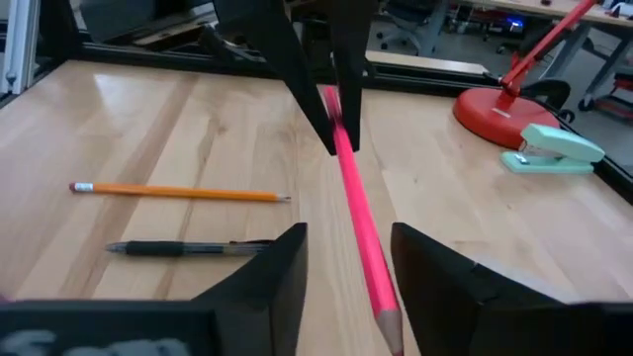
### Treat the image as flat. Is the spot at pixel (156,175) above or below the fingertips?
Above.

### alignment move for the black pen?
Left by 128 millimetres, down by 75 millimetres.

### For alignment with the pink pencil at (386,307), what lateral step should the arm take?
Right by 7 millimetres.

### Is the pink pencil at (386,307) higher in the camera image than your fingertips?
No.

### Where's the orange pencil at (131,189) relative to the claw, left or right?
Left.

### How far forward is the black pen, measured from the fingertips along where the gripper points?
108 millimetres.

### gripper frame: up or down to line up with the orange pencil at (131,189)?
Down.

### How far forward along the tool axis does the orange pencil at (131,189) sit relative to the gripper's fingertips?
164 millimetres.

